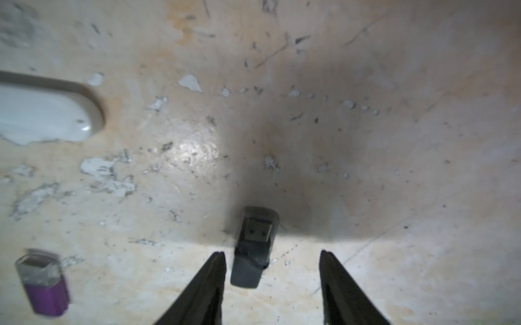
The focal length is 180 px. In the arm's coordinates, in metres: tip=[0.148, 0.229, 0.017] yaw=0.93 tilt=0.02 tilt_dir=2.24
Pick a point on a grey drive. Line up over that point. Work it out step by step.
Grey drive: at (252, 253)
Spot straight below the gripper: (264, 256)
Gap right in the picture ≈ -0.008 m
Gap up in the picture ≈ 0.002 m
Picture right, in the arm's axes = (cos(yaw), sin(yaw)) = (cos(0.93), sin(0.93)) = (0.598, 0.802)
Picture up, in the arm's axes = (-sin(yaw), cos(yaw)) = (-0.802, 0.598)
Move = gap right · picture right + gap up · picture up = -0.008 · (0.598, 0.802) + 0.002 · (-0.802, 0.598) = (-0.006, -0.005) m
Goal = tip + move = (0.148, 0.229) + (-0.006, -0.005) = (0.142, 0.224) m
Distance to move = √((-0.006)² + (-0.005)²) = 0.008 m
Already lined up (within 0.02 m)? 0.008 < 0.02, so yes
